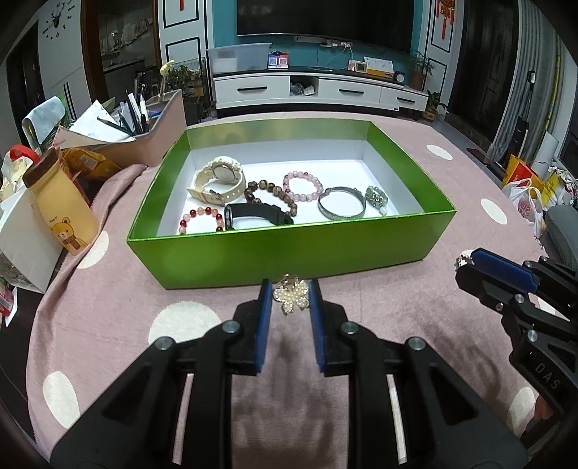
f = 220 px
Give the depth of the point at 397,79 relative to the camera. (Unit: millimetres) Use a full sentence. Seen from the camera, the point at 397,79 lies at a depth of 1659 millimeters.
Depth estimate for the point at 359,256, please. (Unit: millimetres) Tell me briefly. The scene depth at the point at 359,256 is 183 millimeters.
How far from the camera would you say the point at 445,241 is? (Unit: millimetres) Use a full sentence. The distance between the lens and the point at 445,241 is 234 millimeters.
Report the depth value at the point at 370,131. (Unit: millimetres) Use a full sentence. In this image, the depth of the point at 370,131 is roughly 302 millimeters.
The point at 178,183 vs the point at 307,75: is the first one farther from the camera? no
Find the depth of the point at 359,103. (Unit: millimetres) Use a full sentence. In camera coordinates, the point at 359,103 has a depth of 1708 millimeters.
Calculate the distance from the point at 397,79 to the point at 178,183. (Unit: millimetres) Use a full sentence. The estimated distance from the point at 178,183 to the point at 397,79 is 2362 millimeters.
